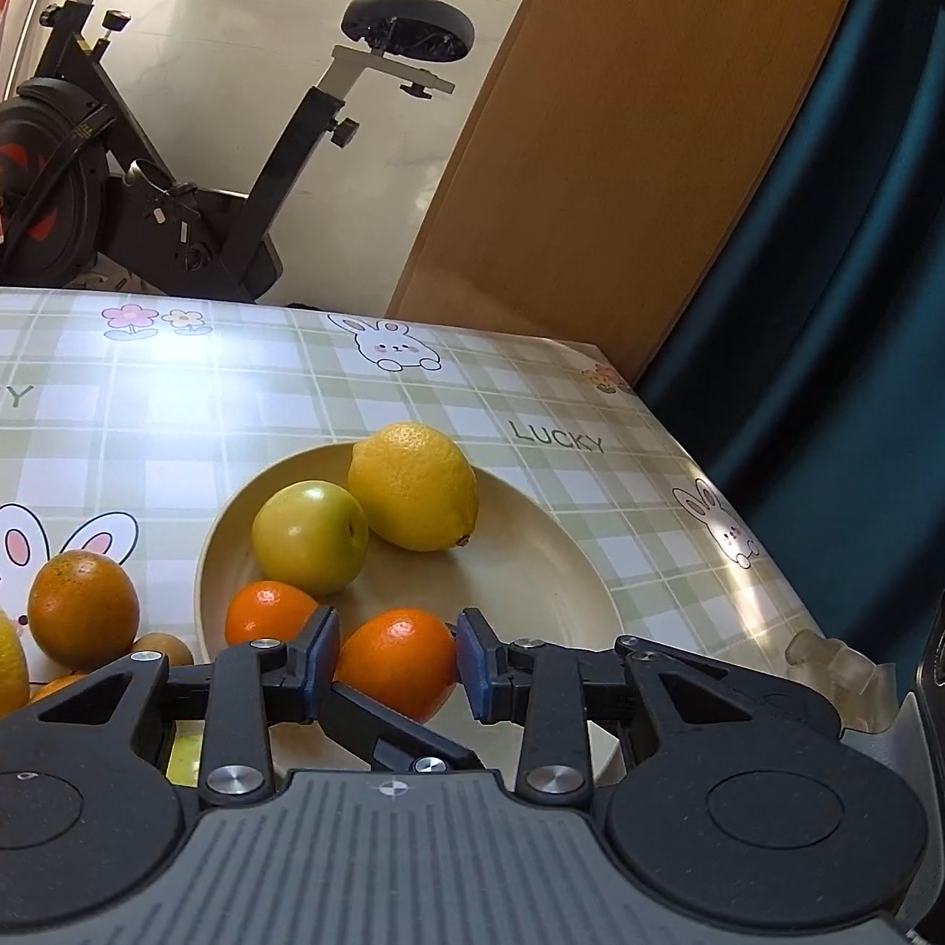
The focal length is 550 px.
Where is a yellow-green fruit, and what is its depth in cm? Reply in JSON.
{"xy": [411, 480], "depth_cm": 23.1}
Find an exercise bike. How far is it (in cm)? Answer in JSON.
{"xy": [84, 185], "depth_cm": 79.2}
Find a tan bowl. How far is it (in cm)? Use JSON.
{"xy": [520, 569], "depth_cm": 27.5}
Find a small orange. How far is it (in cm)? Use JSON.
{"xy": [399, 658], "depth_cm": 14.1}
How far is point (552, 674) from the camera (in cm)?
9.1
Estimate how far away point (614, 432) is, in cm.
44.4
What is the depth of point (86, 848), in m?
0.042
